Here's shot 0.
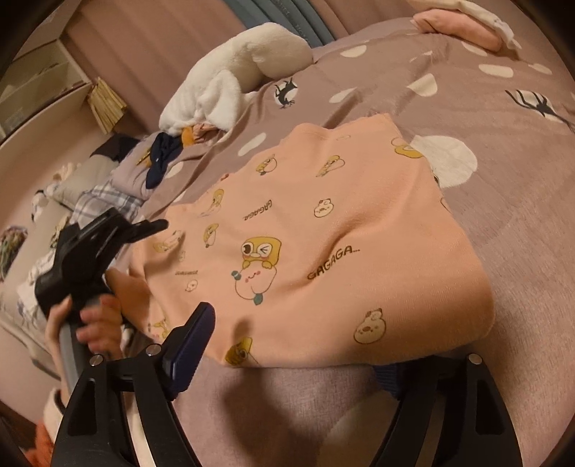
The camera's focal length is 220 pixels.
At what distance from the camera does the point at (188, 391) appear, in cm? approx. 11.7 centimetres
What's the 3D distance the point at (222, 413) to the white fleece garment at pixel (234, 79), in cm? approx. 59.4 centimetres
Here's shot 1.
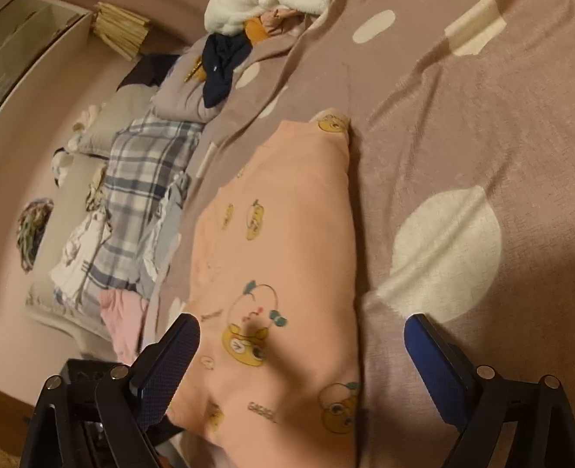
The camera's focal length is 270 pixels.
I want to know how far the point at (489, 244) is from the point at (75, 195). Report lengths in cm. approx. 118.4 centimetres
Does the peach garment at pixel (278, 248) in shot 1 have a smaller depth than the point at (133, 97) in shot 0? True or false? true
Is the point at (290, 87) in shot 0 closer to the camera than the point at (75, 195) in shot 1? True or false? true
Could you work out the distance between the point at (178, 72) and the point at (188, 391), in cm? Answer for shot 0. approx. 156.6 centimetres
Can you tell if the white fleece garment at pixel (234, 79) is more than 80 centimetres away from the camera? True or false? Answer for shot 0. false
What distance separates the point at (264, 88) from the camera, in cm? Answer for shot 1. approx. 40.7 centimetres
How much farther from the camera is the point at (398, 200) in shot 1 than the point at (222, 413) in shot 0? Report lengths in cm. 3.5 centimetres
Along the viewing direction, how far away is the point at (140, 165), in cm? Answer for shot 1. approx. 69.4 centimetres
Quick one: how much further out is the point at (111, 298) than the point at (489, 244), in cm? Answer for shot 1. approx. 51.3 centimetres
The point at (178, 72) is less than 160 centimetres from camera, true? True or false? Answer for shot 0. true
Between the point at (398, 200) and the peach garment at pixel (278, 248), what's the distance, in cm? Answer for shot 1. approx. 6.8 centimetres
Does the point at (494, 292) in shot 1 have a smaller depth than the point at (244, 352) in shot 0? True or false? true
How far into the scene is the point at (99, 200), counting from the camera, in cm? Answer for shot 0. approx. 68.0 centimetres
